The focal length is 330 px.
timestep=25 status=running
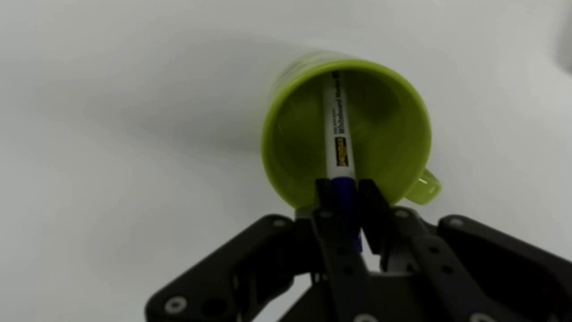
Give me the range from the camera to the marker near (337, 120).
18.6 centimetres.
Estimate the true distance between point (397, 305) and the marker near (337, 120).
11.8 centimetres.
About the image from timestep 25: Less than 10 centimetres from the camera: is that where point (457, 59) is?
No.
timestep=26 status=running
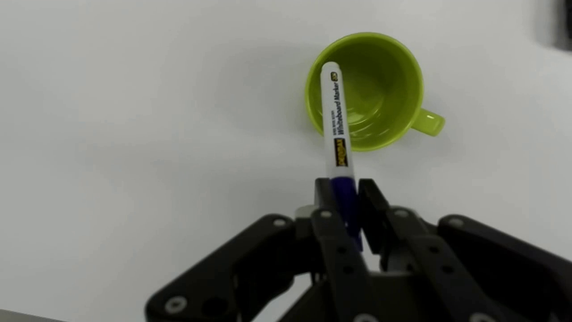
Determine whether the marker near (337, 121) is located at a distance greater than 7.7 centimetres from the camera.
Yes.
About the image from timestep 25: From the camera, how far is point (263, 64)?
23.8 centimetres.
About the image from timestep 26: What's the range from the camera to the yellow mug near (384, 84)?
29.7 centimetres.
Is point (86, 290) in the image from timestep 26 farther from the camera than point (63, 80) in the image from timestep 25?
Yes.
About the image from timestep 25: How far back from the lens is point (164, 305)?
8.2 centimetres.
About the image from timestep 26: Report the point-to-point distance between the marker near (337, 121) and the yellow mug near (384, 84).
13.3 centimetres.
